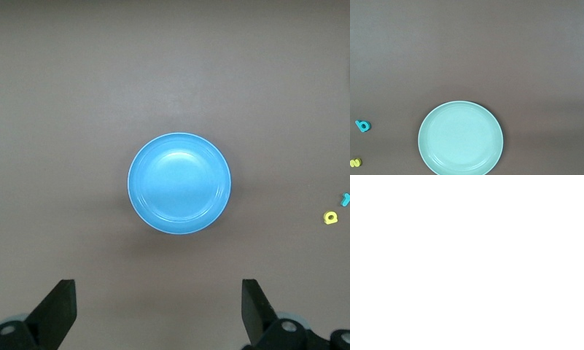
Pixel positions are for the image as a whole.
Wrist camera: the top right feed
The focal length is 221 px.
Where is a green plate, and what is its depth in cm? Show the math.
Pixel: (461, 141)
Endpoints: (417, 141), (503, 141)
Span in the image = 503 - 417 = 86 px
Physical span ≈ 20.0 cm
Distance from the camera = focal length × physical span / span in the image = 221 × 20.0 / 86 = 51.4 cm
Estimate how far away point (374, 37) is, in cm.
48.8
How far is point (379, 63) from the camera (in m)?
0.500
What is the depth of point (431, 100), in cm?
51.7
